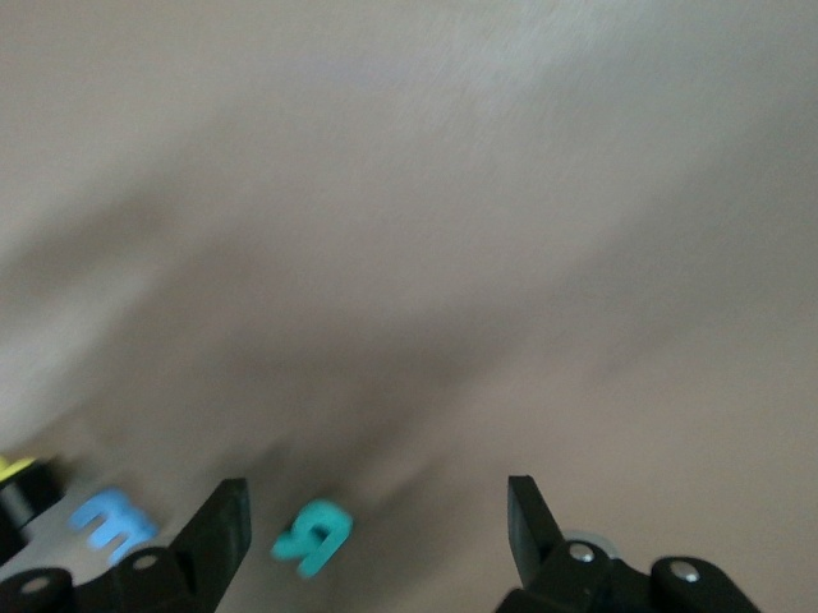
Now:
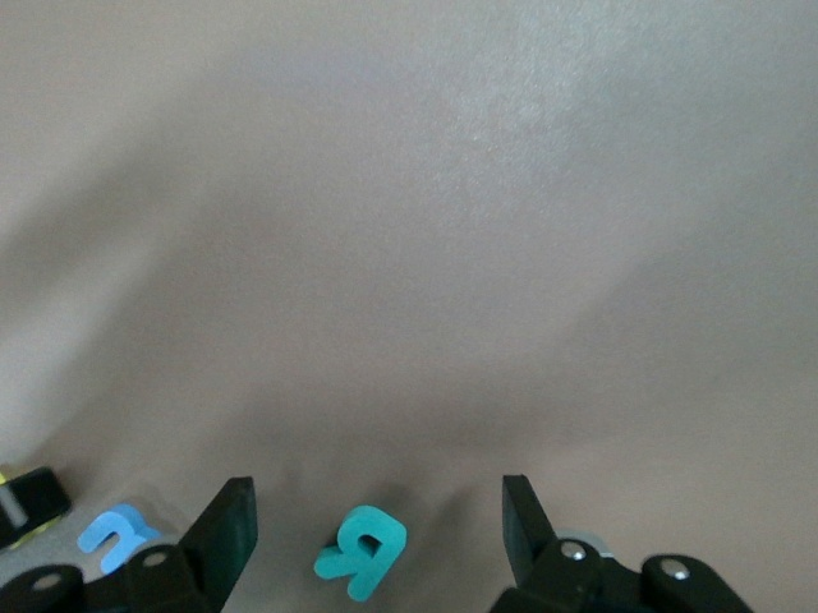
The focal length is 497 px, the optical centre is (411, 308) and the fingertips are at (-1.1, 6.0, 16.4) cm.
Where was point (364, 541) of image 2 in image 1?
[314, 531]
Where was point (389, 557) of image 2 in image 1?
[336, 542]
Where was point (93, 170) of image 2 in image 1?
[98, 194]
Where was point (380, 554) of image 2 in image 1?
[328, 541]
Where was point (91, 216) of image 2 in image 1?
[95, 237]
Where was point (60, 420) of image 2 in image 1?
[56, 415]
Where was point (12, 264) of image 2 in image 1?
[12, 283]
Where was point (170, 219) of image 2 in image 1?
[172, 235]
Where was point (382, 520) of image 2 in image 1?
[333, 514]
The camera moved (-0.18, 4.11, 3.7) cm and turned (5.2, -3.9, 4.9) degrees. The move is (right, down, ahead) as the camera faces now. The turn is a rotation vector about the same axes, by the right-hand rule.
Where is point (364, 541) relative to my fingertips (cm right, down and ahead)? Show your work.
In image 1: (314, 531)
Lens distortion: small
With the camera's turn undone = (314, 531) rotated by (-5.2, 3.9, -4.9) degrees = (367, 592)
Shift in y = 592 - 541 = 51 px
Pixels from centre = 592 - 308 = 284 px
Depth = (focal length * move down - pixels from centre * move ahead) / shift = (497 * 4.11 - 284 * 3.7) / 51 = (2042.67 - 1050.8) / 51 = 991.87 / 51 = 19.4 cm
Right of the camera = (x - centre x) * depth / focal length = (364 - 411) * 19.4 / 497 = -1.8 cm
Down from the camera = (y - centre y) * depth / focal length = (541 - 308) * 19.4 / 497 = 9.1 cm
Offset = (right, down, depth) - fingertips = (-1.8, 9.1, 19.4) - (-1.1, 6.0, 16.4) = (-0.7, 3.1, 3.0) cm
Between the fingers? no
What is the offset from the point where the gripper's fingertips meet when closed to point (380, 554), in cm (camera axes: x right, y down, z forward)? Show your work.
In image 1: (328, 541)
Lens distortion: small
With the camera's turn undone = (328, 541) rotated by (-5.2, 3.9, -4.9) degrees = (382, 602)
Shift in y = 602 - 554 = 48 px
Pixels from centre = 602 - 308 = 294 px
Depth = (focal length * move down - pixels from centre * move ahead) / shift = (497 * 4.11 - 294 * 3.7) / 48 = (2042.67 - 1087.8) / 48 = 954.87 / 48 = 19.9 cm
Right of the camera = (x - centre x) * depth / focal length = (380 - 411) * 19.9 / 497 = -1.2 cm
Down from the camera = (y - centre y) * depth / focal length = (554 - 308) * 19.9 / 497 = 9.8 cm
Offset = (right, down, depth) - fingertips = (-1.2, 9.8, 19.9) - (-1.1, 6.0, 16.4) = (-0.1, 3.8, 3.5) cm
Between the fingers? no
